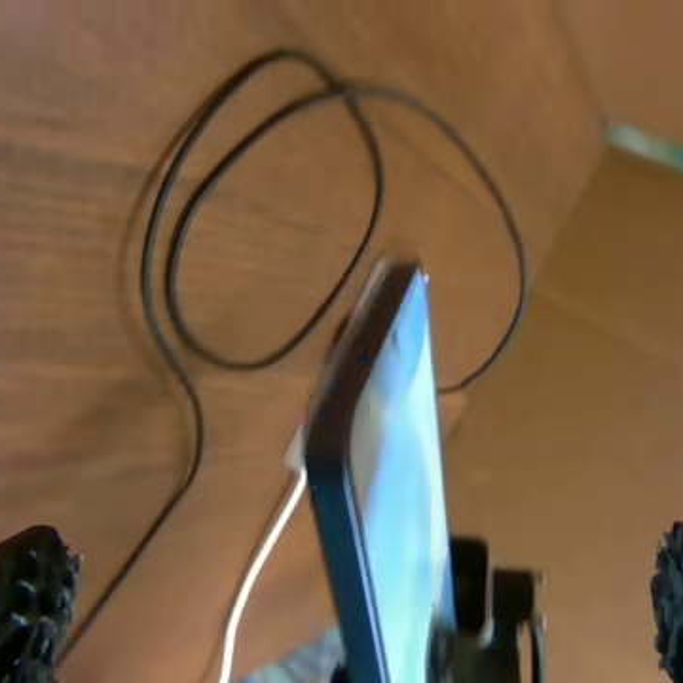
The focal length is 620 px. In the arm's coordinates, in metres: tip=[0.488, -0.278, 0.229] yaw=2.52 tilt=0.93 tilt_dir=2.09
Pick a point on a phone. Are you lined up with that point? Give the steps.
Phone: pixel (380, 456)
Spot straight below the gripper: (348, 546)
Offset right in the picture ~ 0.015 m
Offset up in the picture ~ 0.002 m
Picture right, in the arm's axes = (cos(yaw), sin(yaw)) = (cos(2.52), sin(2.52)) = (-0.813, 0.582)
Picture up, in the arm's axes = (-sin(yaw), cos(yaw)) = (-0.582, -0.813)
Move = offset right * picture right + offset up * picture up = 0.015 * (-0.813, 0.582) + 0.002 * (-0.582, -0.813) = (-0.013, 0.007) m
Goal = tip + move = (0.488, -0.278) + (-0.013, 0.007) = (0.475, -0.271) m
Distance to move = sqrt((-0.013)**2 + 0.007**2) = 0.015 m
Lined up (within 0.02 m)? 0.015 < 0.02, so yes
